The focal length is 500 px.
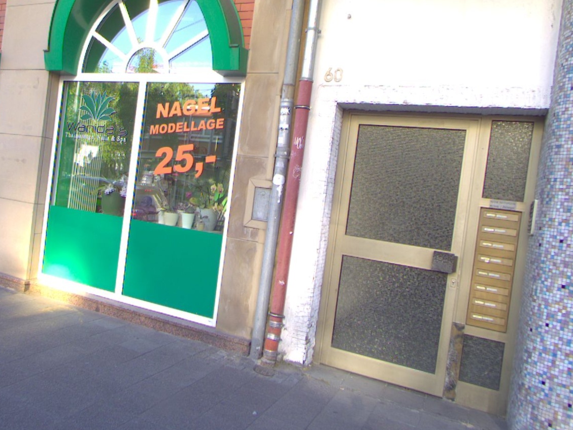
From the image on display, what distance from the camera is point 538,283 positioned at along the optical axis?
11.9ft

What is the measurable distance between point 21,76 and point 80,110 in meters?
0.76

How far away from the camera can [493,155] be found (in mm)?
4186

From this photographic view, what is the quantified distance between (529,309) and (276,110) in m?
2.39

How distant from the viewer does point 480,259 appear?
423 cm

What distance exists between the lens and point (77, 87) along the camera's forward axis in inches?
216

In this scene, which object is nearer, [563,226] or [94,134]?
[563,226]

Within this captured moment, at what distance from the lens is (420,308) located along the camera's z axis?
426 cm

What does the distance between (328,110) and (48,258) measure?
344 centimetres

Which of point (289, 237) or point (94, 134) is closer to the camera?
point (289, 237)

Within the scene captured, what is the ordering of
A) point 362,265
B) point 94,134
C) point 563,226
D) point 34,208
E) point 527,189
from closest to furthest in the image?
point 563,226
point 527,189
point 362,265
point 34,208
point 94,134

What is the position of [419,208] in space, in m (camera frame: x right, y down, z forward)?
(1.07, -0.05, 4.36)

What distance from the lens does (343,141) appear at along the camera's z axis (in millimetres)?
4567

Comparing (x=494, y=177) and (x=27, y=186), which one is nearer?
(x=494, y=177)

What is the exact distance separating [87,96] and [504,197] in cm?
414

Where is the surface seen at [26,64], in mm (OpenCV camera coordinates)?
(-2952, -1649, 5279)

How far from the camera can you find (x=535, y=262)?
152 inches

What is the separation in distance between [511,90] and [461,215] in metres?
0.97

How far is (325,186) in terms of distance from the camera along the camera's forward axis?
436 centimetres

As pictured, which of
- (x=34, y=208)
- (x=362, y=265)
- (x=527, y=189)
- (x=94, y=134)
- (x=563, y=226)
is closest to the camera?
(x=563, y=226)

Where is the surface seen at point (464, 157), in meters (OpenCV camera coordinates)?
(1.38, -0.45, 4.23)

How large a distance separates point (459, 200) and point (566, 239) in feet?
3.09

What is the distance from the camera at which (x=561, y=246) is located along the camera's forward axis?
348 cm
